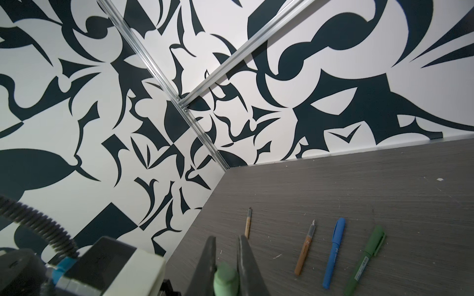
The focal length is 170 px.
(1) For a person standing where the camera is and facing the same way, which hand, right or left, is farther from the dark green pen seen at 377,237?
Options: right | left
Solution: left
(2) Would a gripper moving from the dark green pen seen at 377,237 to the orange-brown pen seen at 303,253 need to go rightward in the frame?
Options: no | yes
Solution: no
